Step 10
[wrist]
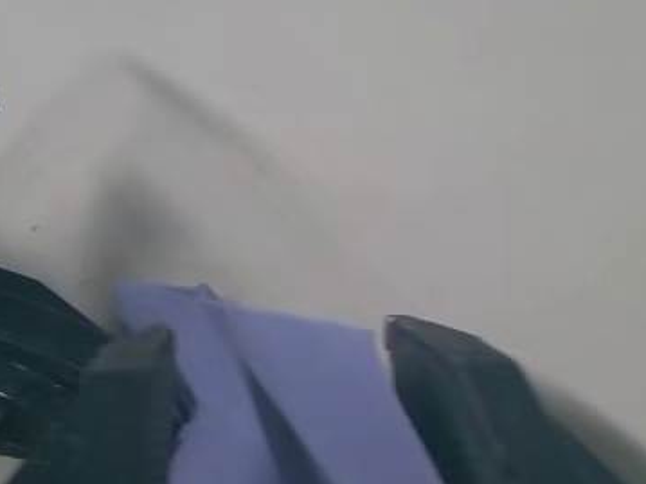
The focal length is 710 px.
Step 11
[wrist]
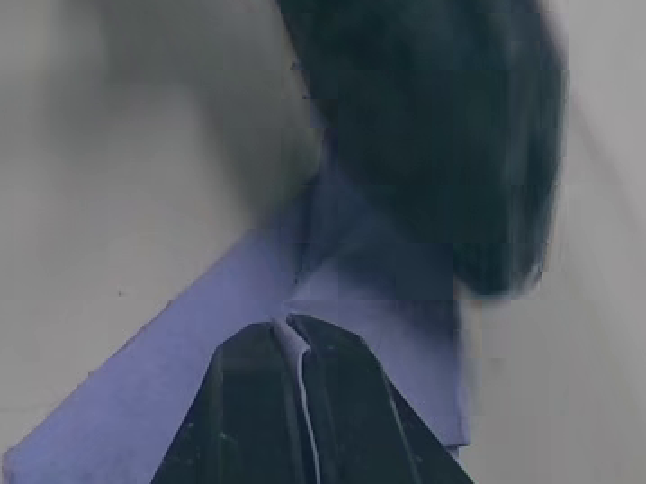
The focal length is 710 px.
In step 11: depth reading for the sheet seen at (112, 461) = 9.1 cm
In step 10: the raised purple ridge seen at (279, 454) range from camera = 11.8 cm
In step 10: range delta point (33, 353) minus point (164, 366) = 4.1 cm
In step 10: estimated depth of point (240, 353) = 13.2 cm
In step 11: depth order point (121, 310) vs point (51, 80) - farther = point (51, 80)
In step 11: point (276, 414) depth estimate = 7.0 cm
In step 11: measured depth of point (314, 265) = 12.0 cm
